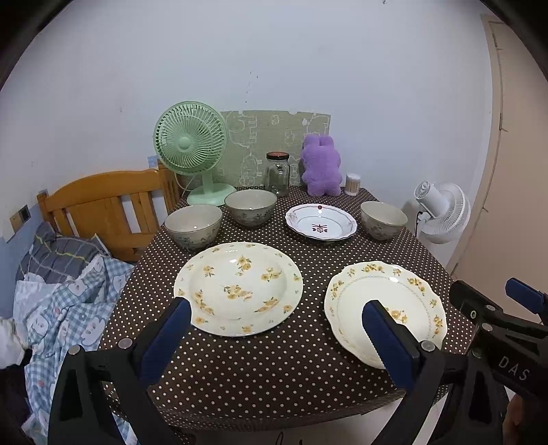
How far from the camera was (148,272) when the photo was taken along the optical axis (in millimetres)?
361

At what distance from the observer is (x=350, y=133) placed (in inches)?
26.80

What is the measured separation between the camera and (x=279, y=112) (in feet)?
2.052

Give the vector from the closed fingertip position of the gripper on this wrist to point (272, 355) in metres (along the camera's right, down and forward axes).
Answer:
(-0.004, 0.117, 0.114)

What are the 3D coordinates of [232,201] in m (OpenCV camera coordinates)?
(-0.108, -0.092, 0.508)

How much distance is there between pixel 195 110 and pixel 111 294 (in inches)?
28.69

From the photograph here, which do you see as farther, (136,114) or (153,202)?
(153,202)

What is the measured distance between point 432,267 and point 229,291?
43.9cm

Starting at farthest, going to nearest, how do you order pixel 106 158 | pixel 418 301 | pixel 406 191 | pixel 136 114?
1. pixel 406 191
2. pixel 106 158
3. pixel 136 114
4. pixel 418 301

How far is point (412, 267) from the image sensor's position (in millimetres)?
387

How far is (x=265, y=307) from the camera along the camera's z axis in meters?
0.294

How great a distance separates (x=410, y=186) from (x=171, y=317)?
103.2 centimetres

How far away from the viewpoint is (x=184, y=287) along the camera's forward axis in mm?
297

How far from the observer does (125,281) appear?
0.680m

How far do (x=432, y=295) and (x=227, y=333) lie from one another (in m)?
0.332

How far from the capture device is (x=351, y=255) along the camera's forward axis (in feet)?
1.382

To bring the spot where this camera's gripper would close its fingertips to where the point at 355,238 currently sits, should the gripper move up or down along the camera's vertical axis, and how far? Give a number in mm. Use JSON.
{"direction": "up", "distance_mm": 35}

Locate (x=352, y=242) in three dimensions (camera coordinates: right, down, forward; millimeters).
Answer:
(176, 9, 463)

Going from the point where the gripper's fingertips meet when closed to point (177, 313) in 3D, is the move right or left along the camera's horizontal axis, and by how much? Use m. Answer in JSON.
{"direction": "left", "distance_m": 0.047}

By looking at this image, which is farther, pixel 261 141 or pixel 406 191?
pixel 406 191

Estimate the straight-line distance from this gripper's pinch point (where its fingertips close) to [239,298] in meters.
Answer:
0.205

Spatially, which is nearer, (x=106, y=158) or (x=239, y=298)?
(x=239, y=298)

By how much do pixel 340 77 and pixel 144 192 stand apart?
0.847m

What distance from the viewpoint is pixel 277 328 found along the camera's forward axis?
0.918ft

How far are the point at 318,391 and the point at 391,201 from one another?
2.895 feet

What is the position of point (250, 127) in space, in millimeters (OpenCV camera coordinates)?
(-85, -380, 647)

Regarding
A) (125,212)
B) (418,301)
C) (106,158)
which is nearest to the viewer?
(418,301)
